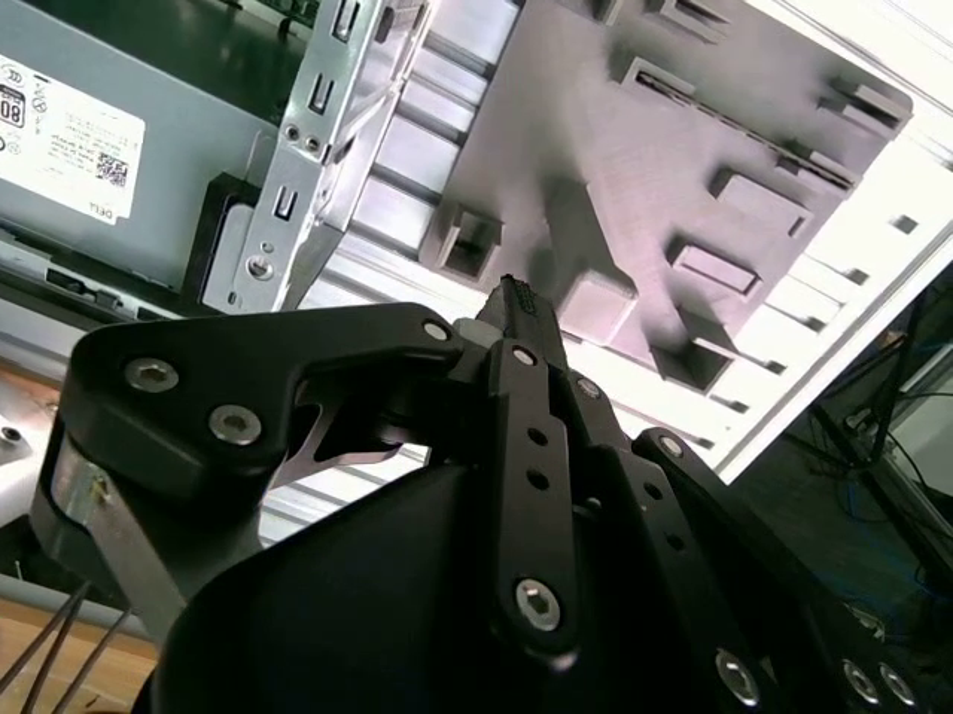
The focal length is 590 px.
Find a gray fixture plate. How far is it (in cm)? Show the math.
Pixel: (557, 118)
Edges: (490, 87), (810, 239)
Size in the image = √((810 − 490)² + (239 − 87)²) = 354 px
Physical size ≈ 21.5 cm
Distance from the camera = focal length × physical size / size in the image = 590 × 21.5 / 354 = 35.8 cm
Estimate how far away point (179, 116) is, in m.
0.193
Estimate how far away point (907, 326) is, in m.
1.261
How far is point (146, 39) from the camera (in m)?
0.204
